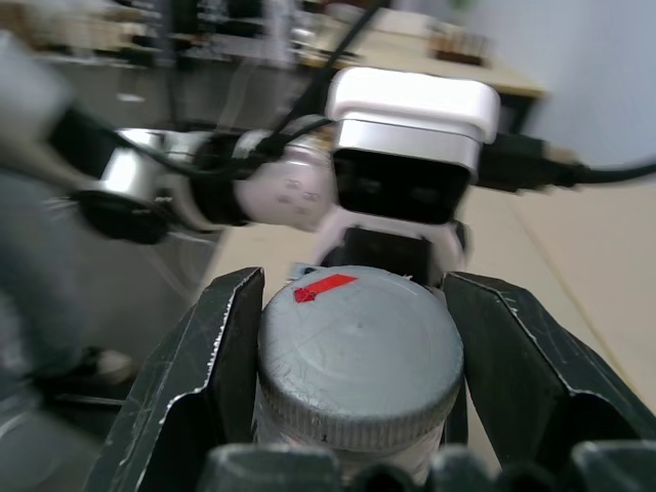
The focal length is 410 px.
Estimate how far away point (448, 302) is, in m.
0.102
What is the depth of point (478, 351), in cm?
8.4
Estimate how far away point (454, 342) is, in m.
0.087
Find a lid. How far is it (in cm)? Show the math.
Pixel: (359, 355)
Edges: (259, 358), (462, 358)
Size in the image = 462 − 259 = 203 px
Real size ≈ 4.2 cm
Distance from the camera = focal length × real size ÷ size in the image = 410 × 4.2 ÷ 203 = 8.5 cm
